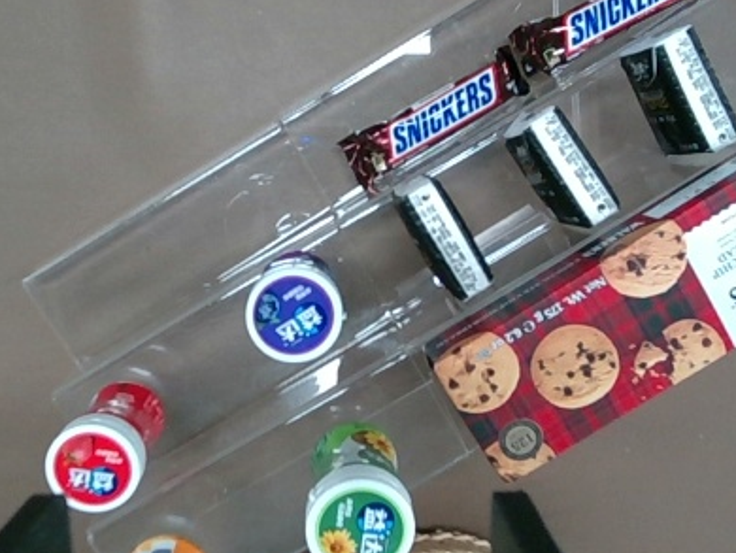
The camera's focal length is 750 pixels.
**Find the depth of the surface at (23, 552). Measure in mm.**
Approximately 121 millimeters.

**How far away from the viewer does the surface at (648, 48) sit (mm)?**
Approximately 422 millimeters.

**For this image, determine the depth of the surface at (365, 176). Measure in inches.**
Approximately 17.7 inches.

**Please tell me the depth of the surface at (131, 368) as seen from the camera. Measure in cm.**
Approximately 58.1 centimeters.

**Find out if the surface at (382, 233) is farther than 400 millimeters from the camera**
Yes.

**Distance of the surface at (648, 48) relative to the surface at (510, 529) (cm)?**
Approximately 36.6 centimeters.

